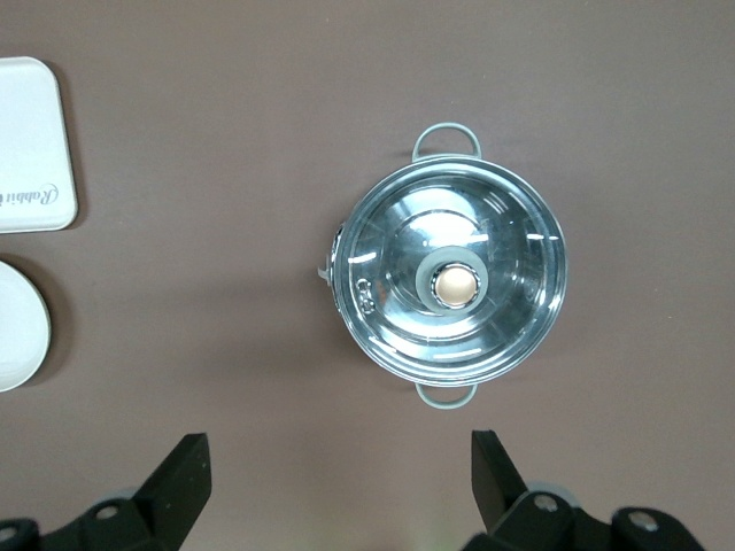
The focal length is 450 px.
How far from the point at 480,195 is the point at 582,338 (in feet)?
0.854

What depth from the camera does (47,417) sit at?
649mm

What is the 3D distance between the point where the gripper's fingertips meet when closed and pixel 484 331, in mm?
379

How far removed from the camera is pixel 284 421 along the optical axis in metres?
0.634

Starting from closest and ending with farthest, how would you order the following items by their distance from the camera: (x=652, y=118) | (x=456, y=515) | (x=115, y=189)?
(x=652, y=118)
(x=115, y=189)
(x=456, y=515)

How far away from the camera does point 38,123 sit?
0.581 m

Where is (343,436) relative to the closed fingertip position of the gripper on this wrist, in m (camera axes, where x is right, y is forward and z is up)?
(-0.027, 0.470, -0.168)

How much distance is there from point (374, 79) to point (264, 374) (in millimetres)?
421

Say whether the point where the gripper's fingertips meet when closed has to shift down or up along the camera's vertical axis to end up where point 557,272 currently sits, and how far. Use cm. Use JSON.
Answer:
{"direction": "up", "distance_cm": 6.5}

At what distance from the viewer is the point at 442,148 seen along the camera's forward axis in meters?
0.568

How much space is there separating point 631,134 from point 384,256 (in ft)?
1.139

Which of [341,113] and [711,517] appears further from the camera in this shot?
[711,517]

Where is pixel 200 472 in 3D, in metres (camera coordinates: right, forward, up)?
(-0.054, 0.141, -0.062)

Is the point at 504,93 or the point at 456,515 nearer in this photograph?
the point at 504,93

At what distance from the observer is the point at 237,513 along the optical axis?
25.94 inches

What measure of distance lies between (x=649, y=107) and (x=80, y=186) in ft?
2.446

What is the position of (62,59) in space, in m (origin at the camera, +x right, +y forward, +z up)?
(-0.399, 0.571, 0.283)

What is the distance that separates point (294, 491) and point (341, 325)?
263 mm

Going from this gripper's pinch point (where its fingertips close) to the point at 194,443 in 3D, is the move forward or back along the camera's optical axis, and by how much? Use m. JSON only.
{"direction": "back", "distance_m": 0.023}

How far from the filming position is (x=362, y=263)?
1.723 feet

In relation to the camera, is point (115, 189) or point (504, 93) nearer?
point (504, 93)

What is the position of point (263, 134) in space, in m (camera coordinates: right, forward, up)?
(-0.138, 0.574, 0.185)

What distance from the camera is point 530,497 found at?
0.107m

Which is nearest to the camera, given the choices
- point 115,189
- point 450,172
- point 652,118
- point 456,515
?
point 450,172

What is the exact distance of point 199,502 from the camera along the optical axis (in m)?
0.139

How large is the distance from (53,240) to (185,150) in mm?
228

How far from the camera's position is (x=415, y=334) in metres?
0.523
